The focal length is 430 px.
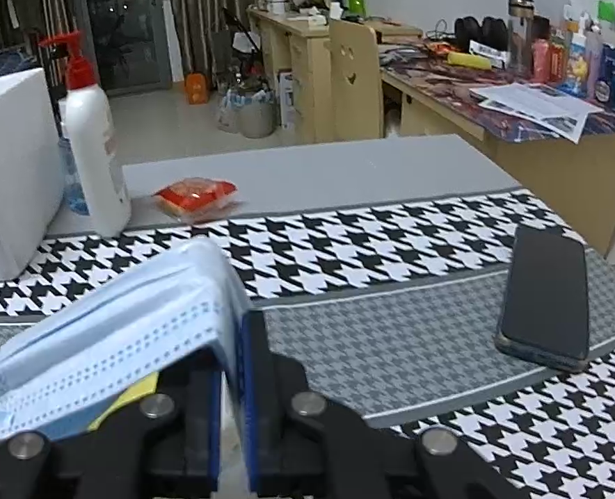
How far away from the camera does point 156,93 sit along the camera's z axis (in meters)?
3.606

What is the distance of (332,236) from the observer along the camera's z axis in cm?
39.0

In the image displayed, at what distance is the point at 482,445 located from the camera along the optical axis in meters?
0.219

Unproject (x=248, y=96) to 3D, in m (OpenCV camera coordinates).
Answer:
(-0.337, -0.921, 2.436)

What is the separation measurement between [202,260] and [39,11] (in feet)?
12.767

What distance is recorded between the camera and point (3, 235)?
300 millimetres

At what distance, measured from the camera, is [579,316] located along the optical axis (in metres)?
0.279

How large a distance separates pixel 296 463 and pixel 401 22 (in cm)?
223.1

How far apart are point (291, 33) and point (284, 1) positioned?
84.4 centimetres

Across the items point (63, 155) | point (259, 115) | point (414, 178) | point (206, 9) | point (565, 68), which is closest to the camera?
point (63, 155)

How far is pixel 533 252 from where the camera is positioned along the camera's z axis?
1.135 ft

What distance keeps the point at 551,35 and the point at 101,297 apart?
1.248 metres

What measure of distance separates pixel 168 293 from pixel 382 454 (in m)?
0.063

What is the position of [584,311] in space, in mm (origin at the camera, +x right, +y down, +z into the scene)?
(221, 53, 283)

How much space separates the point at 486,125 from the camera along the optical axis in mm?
648

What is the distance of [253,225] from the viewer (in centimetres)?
40.5

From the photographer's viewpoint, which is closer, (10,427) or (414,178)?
(10,427)

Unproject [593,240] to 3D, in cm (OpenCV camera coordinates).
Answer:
(72.3, -0.4, 89.5)

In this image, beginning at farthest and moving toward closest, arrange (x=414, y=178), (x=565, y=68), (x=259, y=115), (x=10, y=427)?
(x=259, y=115) > (x=565, y=68) > (x=414, y=178) > (x=10, y=427)

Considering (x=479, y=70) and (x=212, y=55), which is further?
(x=212, y=55)

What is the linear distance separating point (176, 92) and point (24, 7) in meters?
1.612

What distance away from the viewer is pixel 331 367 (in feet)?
0.885

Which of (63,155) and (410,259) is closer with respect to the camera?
(410,259)
